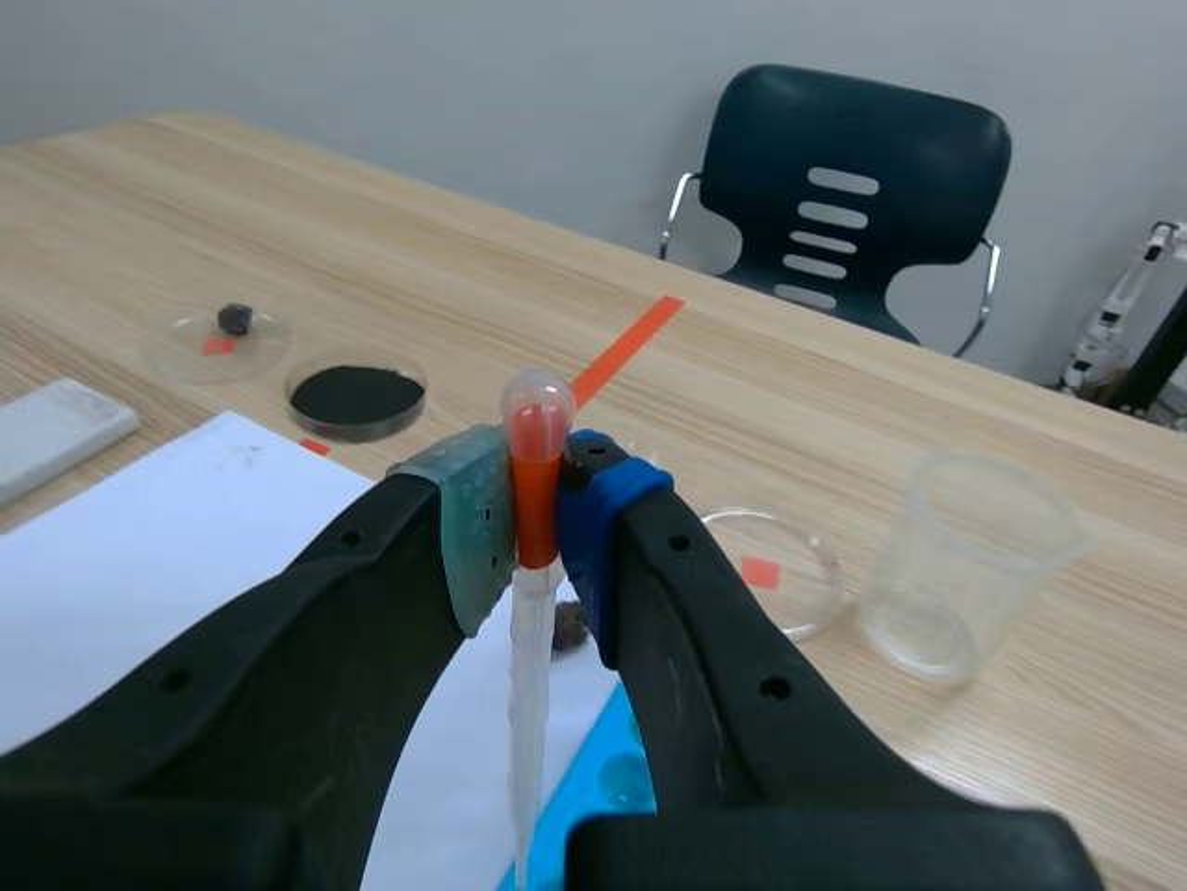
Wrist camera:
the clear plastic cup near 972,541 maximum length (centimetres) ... 11.4
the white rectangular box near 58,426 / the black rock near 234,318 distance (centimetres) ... 14.0
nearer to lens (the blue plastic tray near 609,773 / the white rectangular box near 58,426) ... blue plastic tray
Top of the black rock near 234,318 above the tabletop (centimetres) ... 1.8
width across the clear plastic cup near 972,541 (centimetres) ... 6.6
